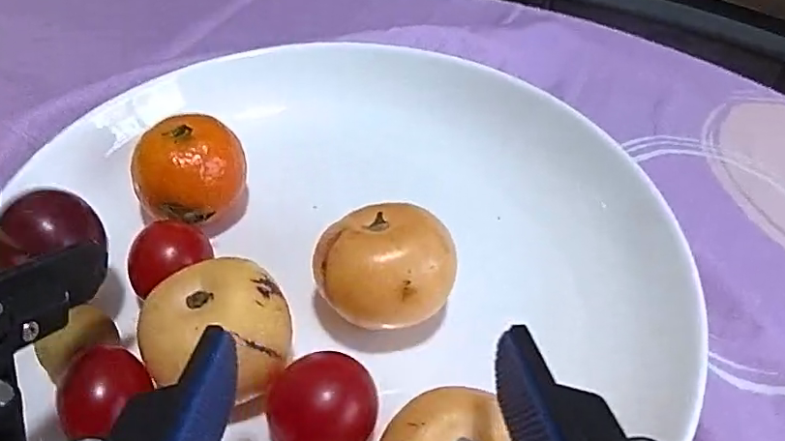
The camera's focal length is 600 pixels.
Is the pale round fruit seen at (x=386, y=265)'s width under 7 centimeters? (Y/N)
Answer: Y.
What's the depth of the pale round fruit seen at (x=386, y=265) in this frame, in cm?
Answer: Roughly 17.2 centimeters from the viewpoint.
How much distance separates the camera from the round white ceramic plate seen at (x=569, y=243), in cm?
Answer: Maybe 21.6 centimeters.
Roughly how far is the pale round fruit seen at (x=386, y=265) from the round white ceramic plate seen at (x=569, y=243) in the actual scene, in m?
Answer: Estimated: 0.084 meters.
